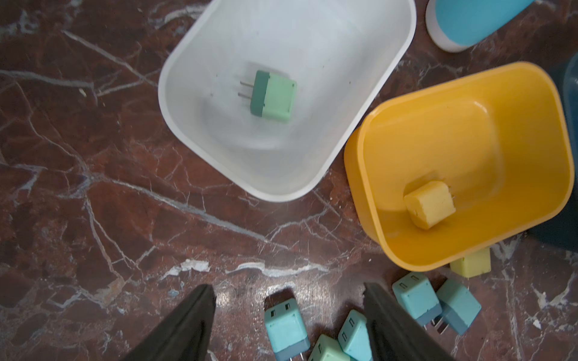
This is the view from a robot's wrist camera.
- If a gradient fades the image to black at its bottom edge, which of the mint green plug at (275,97) or the yellow plug at (430,204) would be dimmed more?
- the yellow plug
- Does nudging the mint green plug at (275,97) on its right side, as the camera sees it, move it farther or closer, relative to the yellow plug at (430,204)?
- farther
- From the camera's view, the space between the yellow plug at (430,204) and the mint green plug at (275,97) lies on which side of the mint green plug at (275,97), right or left?
- right
